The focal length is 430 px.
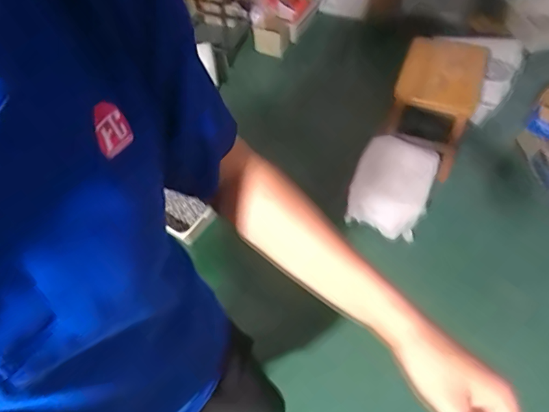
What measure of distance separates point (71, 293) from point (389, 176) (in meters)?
1.297

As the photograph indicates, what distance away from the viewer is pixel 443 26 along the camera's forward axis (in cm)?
229.9

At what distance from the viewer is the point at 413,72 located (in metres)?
1.427

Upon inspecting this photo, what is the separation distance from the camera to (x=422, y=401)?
1.078 ft

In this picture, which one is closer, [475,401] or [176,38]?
[176,38]

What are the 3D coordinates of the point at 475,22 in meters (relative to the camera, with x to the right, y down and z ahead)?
(0.981, -0.897, 2.111)

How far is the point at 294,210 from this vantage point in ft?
1.261

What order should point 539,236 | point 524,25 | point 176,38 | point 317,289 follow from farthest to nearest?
point 524,25, point 539,236, point 317,289, point 176,38

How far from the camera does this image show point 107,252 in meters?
0.233

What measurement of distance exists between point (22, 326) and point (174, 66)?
171 mm

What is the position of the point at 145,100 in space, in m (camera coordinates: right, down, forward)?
(-0.078, -0.064, 0.262)

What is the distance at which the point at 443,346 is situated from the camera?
0.329 meters

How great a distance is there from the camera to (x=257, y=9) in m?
1.967

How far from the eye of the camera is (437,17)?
90.21 inches

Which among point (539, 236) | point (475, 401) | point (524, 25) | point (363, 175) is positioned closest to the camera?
point (475, 401)

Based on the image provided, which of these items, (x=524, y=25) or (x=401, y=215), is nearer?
(x=401, y=215)

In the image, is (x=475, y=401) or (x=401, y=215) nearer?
(x=475, y=401)

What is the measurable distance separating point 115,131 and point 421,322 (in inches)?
10.24

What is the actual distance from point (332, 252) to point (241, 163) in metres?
0.112

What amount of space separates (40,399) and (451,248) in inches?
77.18

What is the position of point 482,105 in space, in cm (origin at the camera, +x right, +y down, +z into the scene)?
(80.6, -39.0, 167.2)

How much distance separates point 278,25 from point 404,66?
2.523 feet

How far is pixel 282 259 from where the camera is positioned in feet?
1.306
